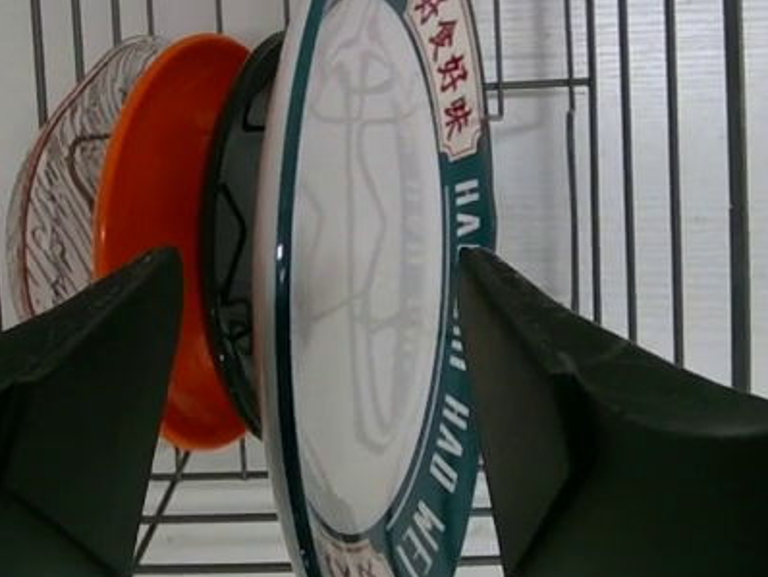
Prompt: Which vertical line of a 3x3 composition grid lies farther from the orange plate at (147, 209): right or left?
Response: Right.

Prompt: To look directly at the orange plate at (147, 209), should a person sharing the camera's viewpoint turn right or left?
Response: Left.

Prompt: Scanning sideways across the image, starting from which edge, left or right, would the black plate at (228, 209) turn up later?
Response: Right.

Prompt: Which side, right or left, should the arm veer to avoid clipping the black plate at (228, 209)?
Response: Right.

